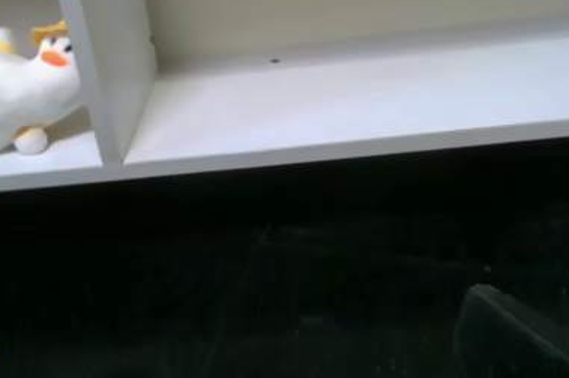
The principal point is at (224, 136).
Query: Where in 3D space is the white duck plush, relative to the camera? Use the camera axes x right, y down, z forward and give the answer in millimetres.
Result: (-148, -28, 328)
